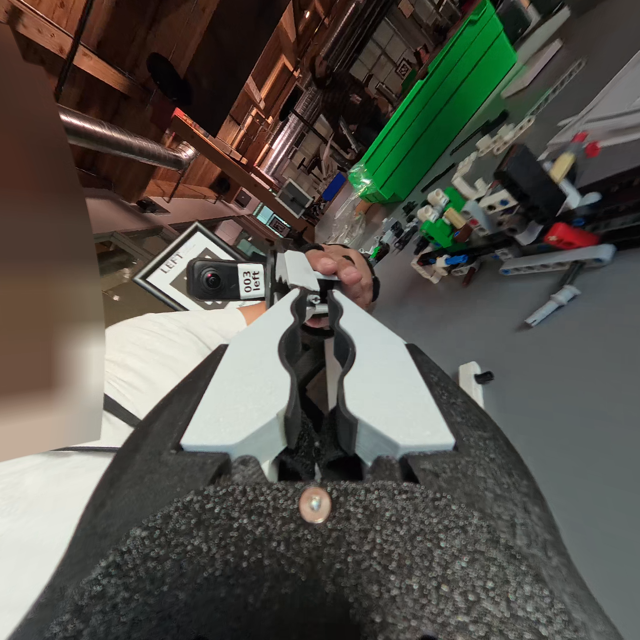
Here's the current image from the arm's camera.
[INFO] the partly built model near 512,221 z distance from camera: 14.6 cm.
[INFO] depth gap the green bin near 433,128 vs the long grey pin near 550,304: 32.1 cm.
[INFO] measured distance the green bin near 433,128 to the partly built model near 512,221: 42.7 cm.
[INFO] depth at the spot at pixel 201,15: 300.1 cm.
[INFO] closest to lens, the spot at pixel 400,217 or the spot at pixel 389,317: The spot at pixel 389,317.
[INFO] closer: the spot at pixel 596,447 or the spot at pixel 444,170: The spot at pixel 596,447.
